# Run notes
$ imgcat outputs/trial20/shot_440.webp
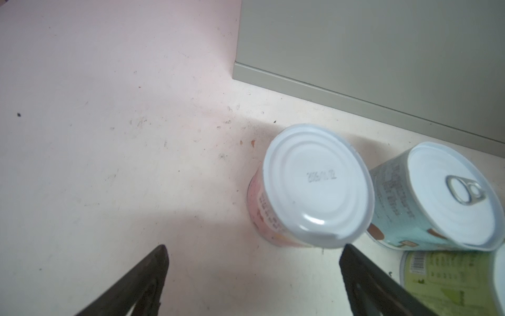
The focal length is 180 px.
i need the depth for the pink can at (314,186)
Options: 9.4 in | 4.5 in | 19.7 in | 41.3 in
4.5 in
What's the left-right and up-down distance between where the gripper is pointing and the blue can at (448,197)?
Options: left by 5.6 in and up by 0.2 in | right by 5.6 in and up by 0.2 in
right by 5.6 in and up by 0.2 in
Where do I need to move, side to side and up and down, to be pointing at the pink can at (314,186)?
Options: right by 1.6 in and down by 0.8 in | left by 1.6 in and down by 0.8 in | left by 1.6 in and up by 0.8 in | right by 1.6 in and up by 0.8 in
right by 1.6 in and up by 0.8 in
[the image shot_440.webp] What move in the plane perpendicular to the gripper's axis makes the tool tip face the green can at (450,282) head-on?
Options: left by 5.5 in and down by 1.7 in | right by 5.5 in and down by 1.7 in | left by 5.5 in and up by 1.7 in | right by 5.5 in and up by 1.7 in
right by 5.5 in and down by 1.7 in
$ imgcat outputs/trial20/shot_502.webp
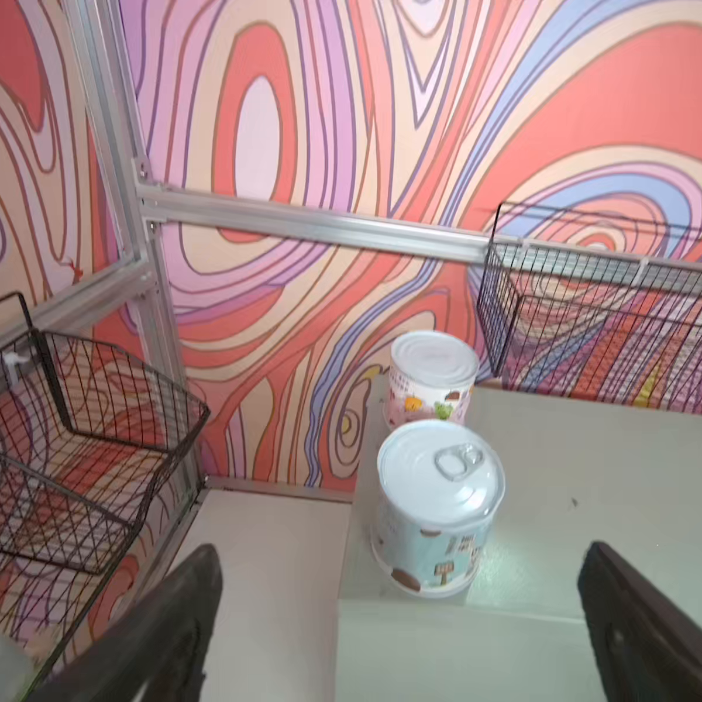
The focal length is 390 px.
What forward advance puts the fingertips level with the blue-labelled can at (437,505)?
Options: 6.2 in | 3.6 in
3.6 in
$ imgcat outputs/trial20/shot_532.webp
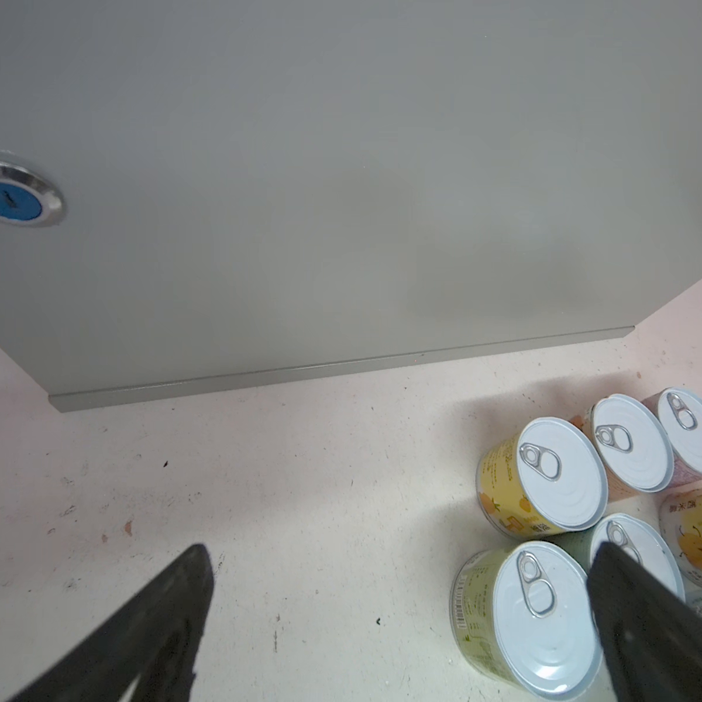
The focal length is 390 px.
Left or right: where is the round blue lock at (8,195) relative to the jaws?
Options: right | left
left
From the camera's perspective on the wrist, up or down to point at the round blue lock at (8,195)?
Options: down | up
up
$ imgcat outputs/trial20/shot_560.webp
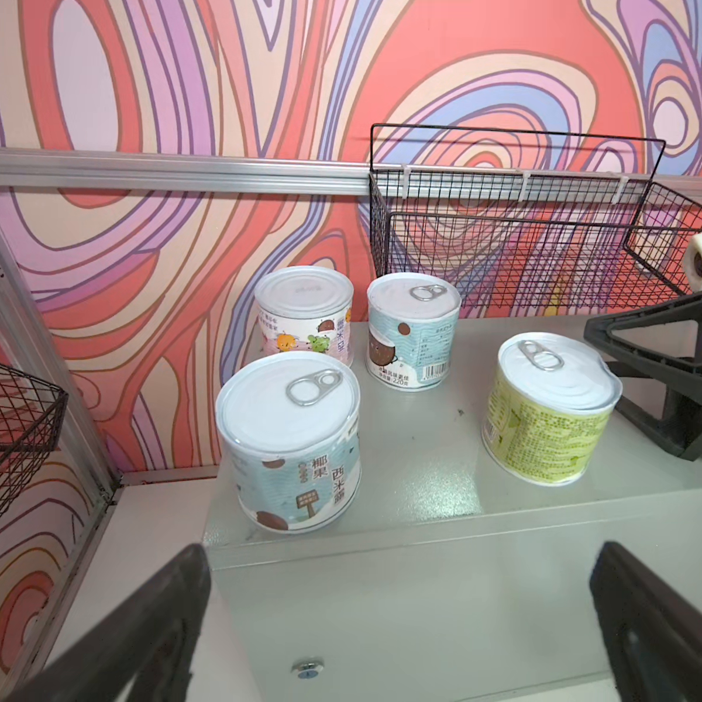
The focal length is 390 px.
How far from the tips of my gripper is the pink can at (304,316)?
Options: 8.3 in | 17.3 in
8.3 in
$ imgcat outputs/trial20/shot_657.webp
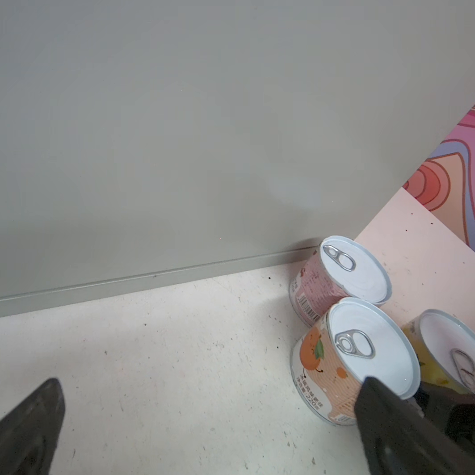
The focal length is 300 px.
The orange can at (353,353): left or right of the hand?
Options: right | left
right
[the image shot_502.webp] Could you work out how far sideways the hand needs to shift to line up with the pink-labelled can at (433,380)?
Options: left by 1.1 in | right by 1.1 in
right by 1.1 in
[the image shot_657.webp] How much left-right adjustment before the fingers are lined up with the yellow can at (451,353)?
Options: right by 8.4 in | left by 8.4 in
right by 8.4 in
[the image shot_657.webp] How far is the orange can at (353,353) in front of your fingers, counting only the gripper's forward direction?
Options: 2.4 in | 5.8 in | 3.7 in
3.7 in
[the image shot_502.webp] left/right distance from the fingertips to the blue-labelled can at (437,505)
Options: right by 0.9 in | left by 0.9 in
right by 0.9 in
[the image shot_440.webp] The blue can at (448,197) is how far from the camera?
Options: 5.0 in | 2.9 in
5.0 in
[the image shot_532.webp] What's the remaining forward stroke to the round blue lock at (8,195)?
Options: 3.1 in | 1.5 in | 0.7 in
3.1 in
